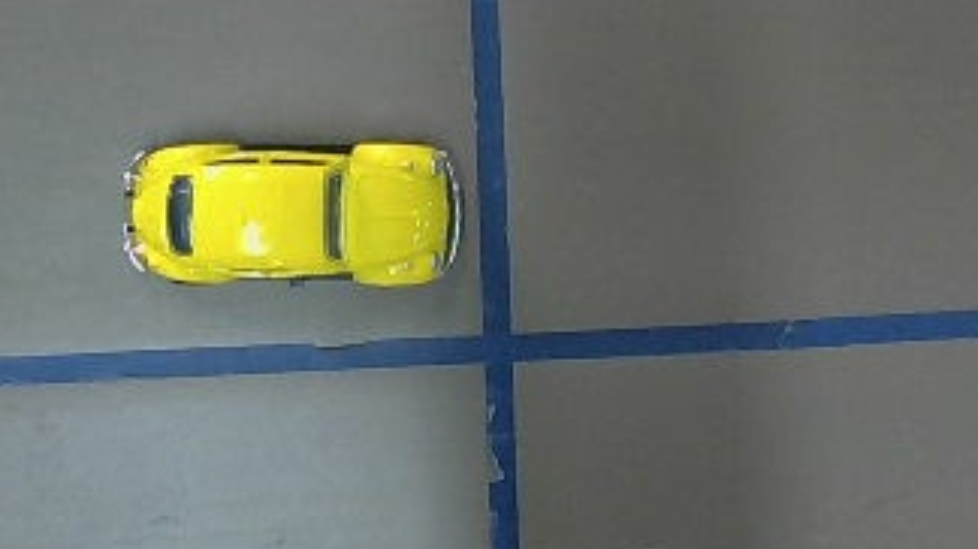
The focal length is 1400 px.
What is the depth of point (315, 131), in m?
0.491
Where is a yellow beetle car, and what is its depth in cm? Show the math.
Pixel: (215, 209)
Edges: (128, 214), (460, 214)
Size in the image = 460 - 128 = 332 px
Real size ≈ 11.4 cm
Distance from the camera = focal length × real size / size in the image = 1400 × 11.4 / 332 = 48.1 cm
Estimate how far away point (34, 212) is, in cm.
49.2
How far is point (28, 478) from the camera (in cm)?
49.6
